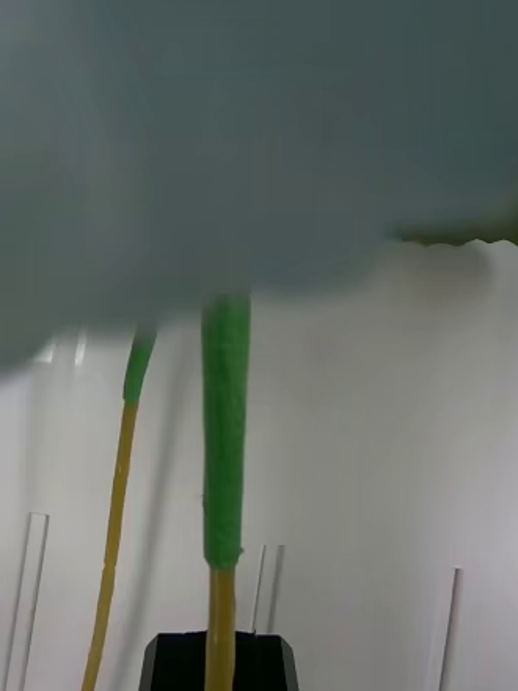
What's the camera's distance to point (473, 663) in centimetres?
Answer:
Around 16.2 cm
what is distance of point (294, 636) to the camera
Measure in centimetres.
Answer:
Around 15.7 cm
At what distance from the camera does point (360, 346) appear in centimetres?
Answer:
Around 16.3 cm
does point (203, 343) exceed 7 cm in distance from the camera
Answer:
Yes
How far would I have to move to get from point (178, 437) to point (473, 663) in a straight line in centimetres?
Answer:
Around 9.7 cm
If I'm looking through this camera, how far away is point (164, 272) in centimetres?
Answer:
Around 15.8 cm
How far apart are point (88, 420) and point (164, 272) in real space, point to point in centimetres?
Answer:
Around 4.2 cm
Range to point (178, 437) in centimetres?
Answer:
Around 15.6 cm
